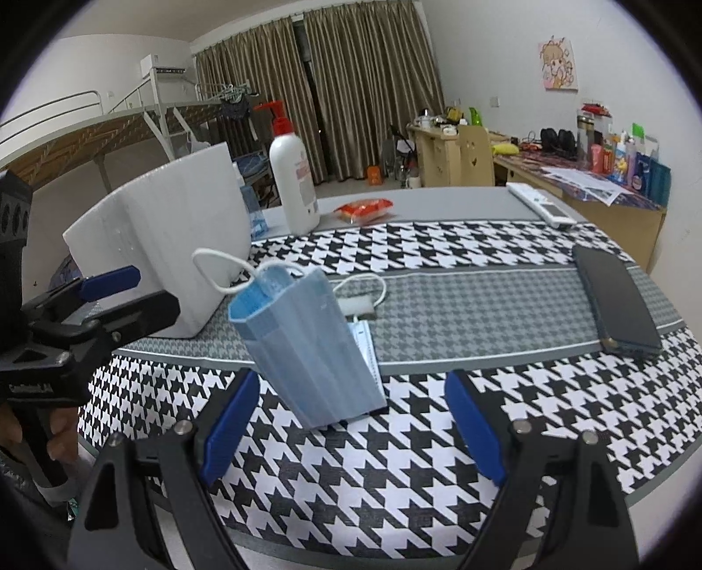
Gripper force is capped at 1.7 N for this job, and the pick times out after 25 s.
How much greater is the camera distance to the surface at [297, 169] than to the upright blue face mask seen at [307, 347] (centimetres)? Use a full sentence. The depth of the surface at [297, 169] exceeds that of the upright blue face mask seen at [307, 347] by 20.8 centimetres.
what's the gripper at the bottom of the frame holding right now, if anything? It isn't holding anything; its jaws are open.
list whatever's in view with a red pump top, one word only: Bottle
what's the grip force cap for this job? 1.7 N
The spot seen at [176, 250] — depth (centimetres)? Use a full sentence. The distance between the lens and the spot seen at [176, 250] is 20.6 centimetres.
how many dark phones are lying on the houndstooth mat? There is one dark phone on the mat.
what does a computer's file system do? It organizes how files are stored, named and found on a storage device.
